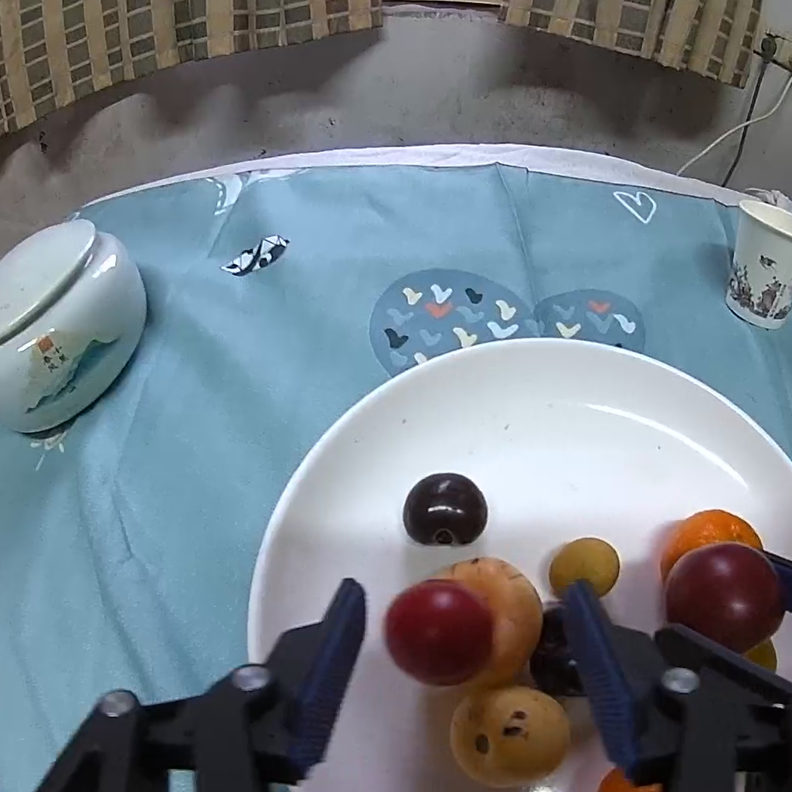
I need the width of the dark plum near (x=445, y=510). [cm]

3 centimeters

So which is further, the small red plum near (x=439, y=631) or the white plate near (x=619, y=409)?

the white plate

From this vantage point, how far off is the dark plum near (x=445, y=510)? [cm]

18 centimeters

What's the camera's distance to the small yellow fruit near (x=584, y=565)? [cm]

17 centimeters

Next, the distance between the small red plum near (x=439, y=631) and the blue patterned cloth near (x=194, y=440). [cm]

16 centimeters

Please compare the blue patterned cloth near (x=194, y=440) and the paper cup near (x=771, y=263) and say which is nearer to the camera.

the blue patterned cloth

